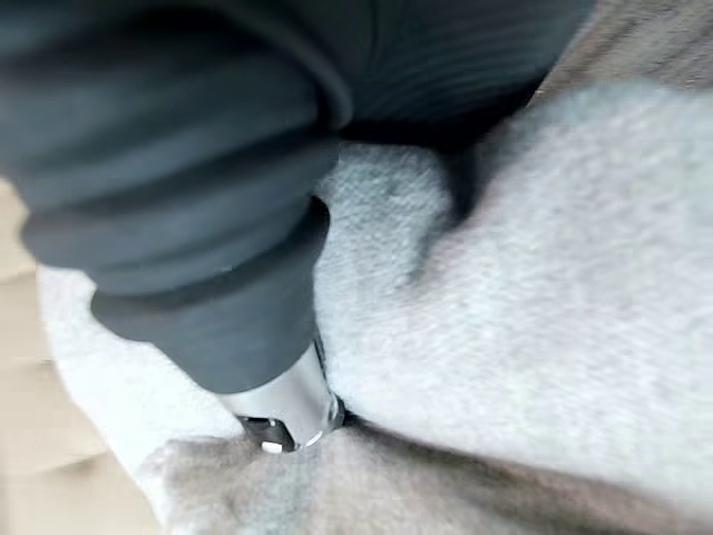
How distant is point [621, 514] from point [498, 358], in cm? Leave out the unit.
5.5
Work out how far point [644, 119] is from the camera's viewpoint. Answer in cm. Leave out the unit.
6.1
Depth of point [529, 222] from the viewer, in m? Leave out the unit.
0.069
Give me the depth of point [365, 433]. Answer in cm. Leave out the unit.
8.8
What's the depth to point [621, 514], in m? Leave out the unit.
0.081
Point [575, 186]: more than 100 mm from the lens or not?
Nope.
